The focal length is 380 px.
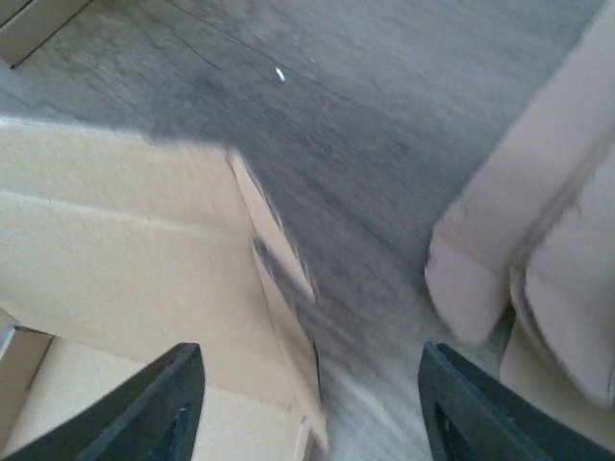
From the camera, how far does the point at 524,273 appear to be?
8.01 inches

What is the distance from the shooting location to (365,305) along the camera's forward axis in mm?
231

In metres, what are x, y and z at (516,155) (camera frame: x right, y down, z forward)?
(0.137, -0.049, 0.241)

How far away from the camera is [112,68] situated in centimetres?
35.3

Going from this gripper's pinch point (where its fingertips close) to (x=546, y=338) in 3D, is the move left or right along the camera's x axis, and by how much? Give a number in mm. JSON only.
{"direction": "right", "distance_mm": 111}

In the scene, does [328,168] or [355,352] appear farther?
[328,168]

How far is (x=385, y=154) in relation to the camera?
0.265 meters

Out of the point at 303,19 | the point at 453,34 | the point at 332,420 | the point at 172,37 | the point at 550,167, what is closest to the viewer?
the point at 332,420

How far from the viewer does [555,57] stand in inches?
10.41

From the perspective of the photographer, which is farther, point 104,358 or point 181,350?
point 104,358

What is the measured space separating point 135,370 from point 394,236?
0.191 meters

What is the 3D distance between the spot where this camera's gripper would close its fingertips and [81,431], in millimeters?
53

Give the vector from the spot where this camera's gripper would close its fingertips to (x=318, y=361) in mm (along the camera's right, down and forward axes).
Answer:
(6, 45, 130)

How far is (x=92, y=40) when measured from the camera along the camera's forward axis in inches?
14.73

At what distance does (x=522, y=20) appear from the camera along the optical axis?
0.281 metres

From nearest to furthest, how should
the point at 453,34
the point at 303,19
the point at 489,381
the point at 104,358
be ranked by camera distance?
the point at 489,381
the point at 104,358
the point at 453,34
the point at 303,19

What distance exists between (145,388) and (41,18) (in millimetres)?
454

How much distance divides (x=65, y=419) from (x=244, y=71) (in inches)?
11.44

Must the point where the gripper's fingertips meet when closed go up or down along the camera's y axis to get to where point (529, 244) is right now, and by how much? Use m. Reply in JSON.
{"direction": "up", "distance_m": 0.026}

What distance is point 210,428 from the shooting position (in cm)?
22.4

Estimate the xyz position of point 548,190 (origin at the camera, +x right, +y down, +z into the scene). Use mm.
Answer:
(149, -24, 229)

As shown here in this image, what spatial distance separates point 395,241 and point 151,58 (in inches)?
11.16

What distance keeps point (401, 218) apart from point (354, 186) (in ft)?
0.130

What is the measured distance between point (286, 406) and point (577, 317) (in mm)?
163

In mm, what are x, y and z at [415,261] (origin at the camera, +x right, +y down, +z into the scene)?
(69, 20, 234)

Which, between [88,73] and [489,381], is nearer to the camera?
[489,381]

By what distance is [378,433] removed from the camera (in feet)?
0.675
